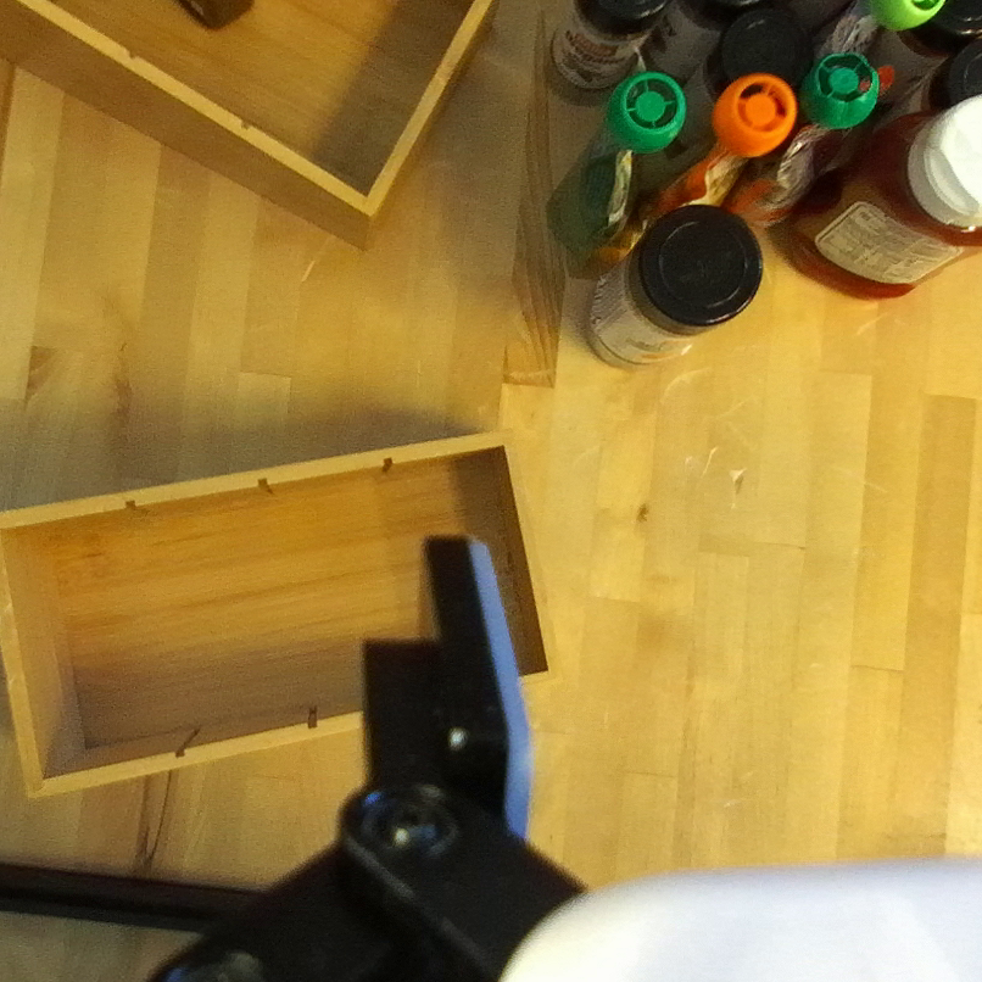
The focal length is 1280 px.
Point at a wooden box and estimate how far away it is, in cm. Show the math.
Position in the image: (195, 597)
Edge pixels: (3, 657), (529, 569)
Size in the image = √((529 − 3)² + (657 − 569)²) = 533 px
Physical size ≈ 26.3 cm
Depth = focal length × physical size / size in the image = 1280 × 26.3 / 533 = 63.2 cm
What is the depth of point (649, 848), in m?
0.667
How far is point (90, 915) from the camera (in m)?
0.649
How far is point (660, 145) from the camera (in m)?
0.540
